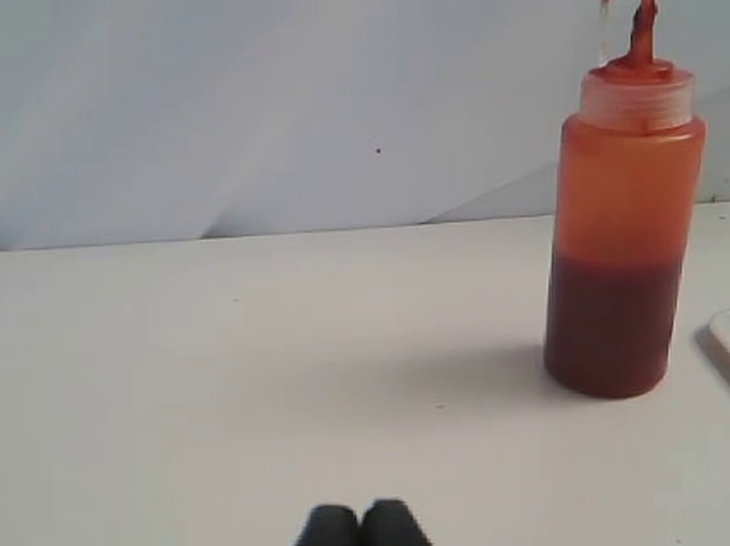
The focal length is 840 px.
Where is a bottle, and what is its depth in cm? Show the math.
Location: (626, 213)
Edges: (558, 191), (690, 207)
Apparent span = √((690 − 558)² + (207 − 191)²) = 133 px
Actual span ≈ 6.4 cm
Distance = focal length × actual span / apparent span = 840 × 6.4 / 133 = 40.4 cm
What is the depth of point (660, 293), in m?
0.438
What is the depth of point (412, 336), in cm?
53.0
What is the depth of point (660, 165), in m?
0.402
